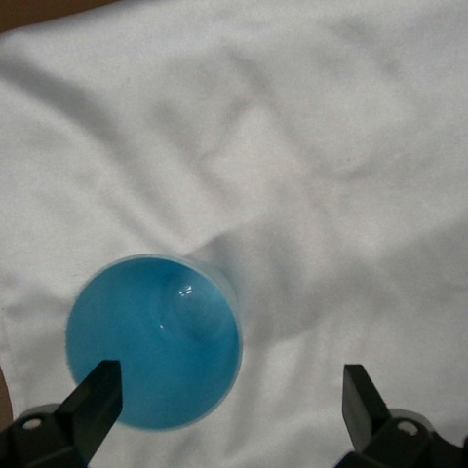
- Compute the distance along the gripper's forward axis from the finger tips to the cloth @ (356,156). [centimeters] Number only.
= 8.2
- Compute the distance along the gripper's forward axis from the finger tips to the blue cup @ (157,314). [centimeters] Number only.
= 7.5
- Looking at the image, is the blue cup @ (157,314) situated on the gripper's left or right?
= left
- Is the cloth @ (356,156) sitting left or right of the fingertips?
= right
